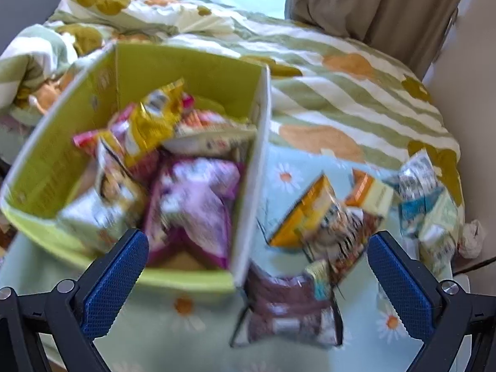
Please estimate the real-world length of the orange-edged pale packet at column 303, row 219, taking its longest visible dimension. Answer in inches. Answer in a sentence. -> The overall length of the orange-edged pale packet at column 303, row 219 works out to 4.0 in.
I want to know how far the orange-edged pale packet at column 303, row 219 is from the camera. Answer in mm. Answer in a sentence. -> The orange-edged pale packet at column 303, row 219 appears at a camera distance of 305 mm.
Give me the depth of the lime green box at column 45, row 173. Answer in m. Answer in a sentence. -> Relative to the camera, the lime green box at column 45, row 173 sits at a depth of 0.230 m.
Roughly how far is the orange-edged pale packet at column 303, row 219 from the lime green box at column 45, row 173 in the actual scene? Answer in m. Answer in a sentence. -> The lime green box at column 45, row 173 lies at a distance from the orange-edged pale packet at column 303, row 219 of about 0.321 m.
